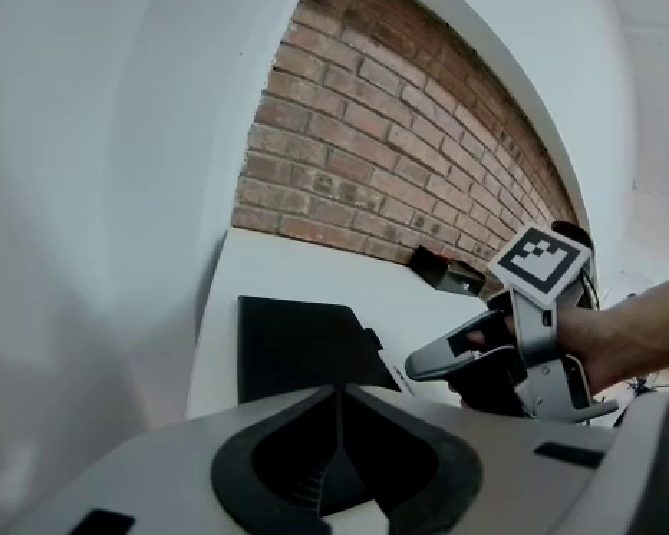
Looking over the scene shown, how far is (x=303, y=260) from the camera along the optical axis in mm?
437

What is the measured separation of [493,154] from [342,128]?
0.556 meters

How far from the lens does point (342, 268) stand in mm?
466

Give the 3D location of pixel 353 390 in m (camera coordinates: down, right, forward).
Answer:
(0.059, 0.009, 0.094)

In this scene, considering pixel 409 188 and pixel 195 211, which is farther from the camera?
pixel 409 188

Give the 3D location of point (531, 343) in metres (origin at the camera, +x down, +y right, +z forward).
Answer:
(0.050, 0.133, 0.111)

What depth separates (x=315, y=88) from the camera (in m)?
0.389

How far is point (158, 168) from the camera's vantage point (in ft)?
0.714

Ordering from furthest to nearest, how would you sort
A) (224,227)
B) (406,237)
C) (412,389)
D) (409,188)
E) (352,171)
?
(406,237)
(409,188)
(352,171)
(224,227)
(412,389)

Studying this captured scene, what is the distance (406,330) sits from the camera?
0.328 m

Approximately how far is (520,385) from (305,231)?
0.496 m

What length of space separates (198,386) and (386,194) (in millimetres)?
564

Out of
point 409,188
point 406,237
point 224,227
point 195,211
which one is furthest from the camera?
point 406,237

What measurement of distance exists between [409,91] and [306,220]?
42.1 cm

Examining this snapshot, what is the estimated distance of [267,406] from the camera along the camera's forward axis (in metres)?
0.078

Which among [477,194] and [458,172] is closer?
[458,172]

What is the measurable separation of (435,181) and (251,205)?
511 mm

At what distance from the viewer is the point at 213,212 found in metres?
0.319

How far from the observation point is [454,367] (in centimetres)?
15.9

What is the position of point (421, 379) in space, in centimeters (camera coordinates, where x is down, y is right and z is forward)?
(10.8, 8.4, 18.5)

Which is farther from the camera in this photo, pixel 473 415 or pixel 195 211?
pixel 195 211

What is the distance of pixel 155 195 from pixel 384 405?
33.1 centimetres

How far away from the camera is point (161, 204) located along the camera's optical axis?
9.36 inches
